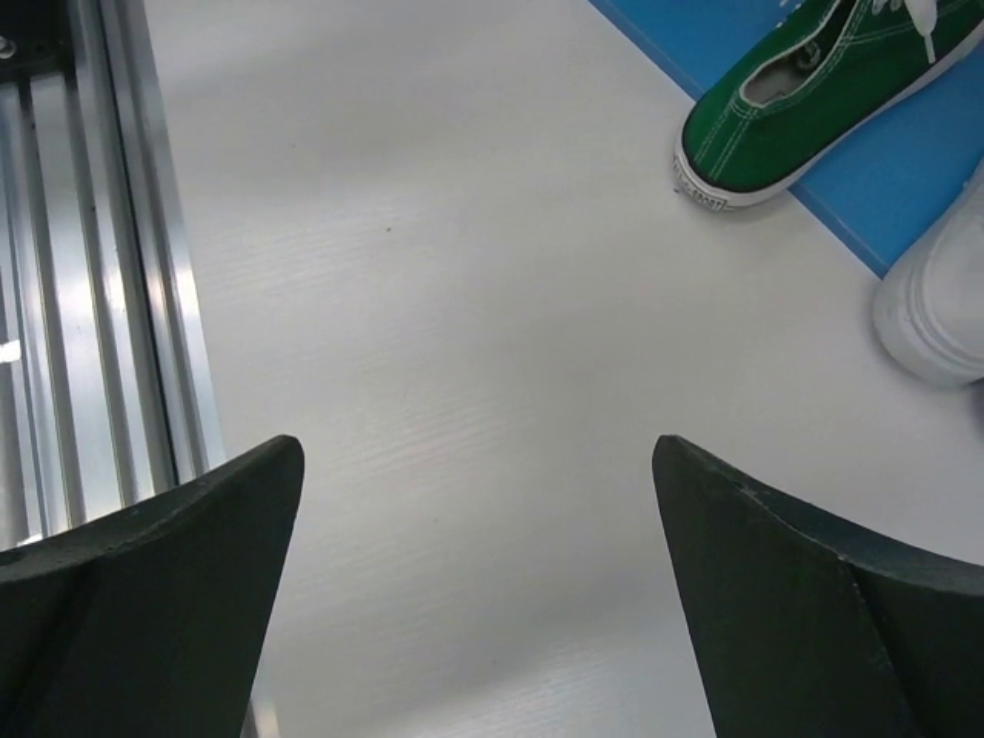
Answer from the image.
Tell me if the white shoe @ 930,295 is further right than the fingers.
Yes.
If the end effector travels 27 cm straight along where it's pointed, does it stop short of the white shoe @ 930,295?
No.
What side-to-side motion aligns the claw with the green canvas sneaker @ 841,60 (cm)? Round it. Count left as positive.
-18
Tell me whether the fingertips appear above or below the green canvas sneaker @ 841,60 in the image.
Below.
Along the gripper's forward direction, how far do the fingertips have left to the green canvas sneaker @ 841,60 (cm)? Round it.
24
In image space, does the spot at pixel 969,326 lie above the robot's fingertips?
Yes.
